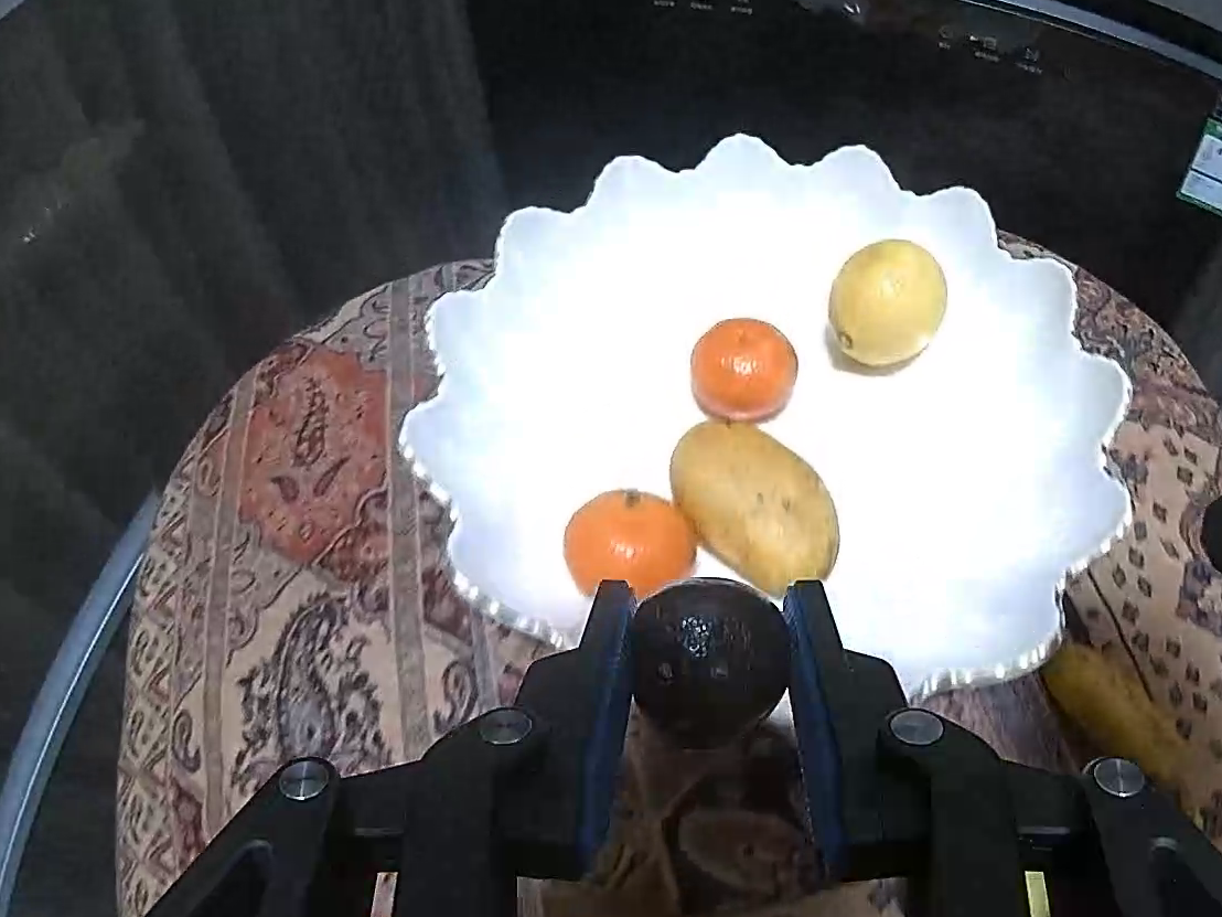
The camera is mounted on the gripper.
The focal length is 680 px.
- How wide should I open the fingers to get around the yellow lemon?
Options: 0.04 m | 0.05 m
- 0.05 m
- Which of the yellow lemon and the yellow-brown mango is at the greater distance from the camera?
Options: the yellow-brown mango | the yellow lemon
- the yellow lemon
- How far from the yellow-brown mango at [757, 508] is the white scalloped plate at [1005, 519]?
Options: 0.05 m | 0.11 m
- 0.11 m
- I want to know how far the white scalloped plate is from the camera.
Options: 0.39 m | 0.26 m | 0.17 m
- 0.26 m
